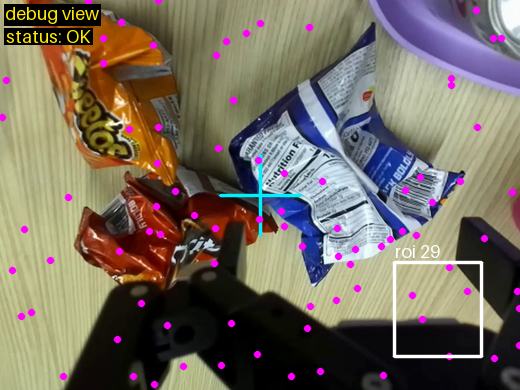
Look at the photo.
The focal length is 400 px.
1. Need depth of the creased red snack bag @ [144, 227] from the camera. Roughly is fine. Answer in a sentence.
By my estimate, the creased red snack bag @ [144, 227] is 290 millimeters from the camera.
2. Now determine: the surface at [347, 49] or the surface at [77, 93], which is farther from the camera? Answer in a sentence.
Between the surface at [347, 49] and the surface at [77, 93], the more distant from the lens is the surface at [347, 49].
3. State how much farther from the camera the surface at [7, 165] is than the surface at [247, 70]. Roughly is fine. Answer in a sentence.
The front-to-back separation from the surface at [247, 70] back to the surface at [7, 165] is 58 millimeters.
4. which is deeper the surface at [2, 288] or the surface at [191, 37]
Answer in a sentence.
Between the surface at [2, 288] and the surface at [191, 37], the more distant from the lens is the surface at [2, 288].
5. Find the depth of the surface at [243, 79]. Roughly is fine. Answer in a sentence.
Measured from the camera, the surface at [243, 79] is 265 millimeters away.
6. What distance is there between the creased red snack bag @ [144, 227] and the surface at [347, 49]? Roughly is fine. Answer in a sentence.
Measured point to point, the creased red snack bag @ [144, 227] and the surface at [347, 49] are 185 millimeters apart.
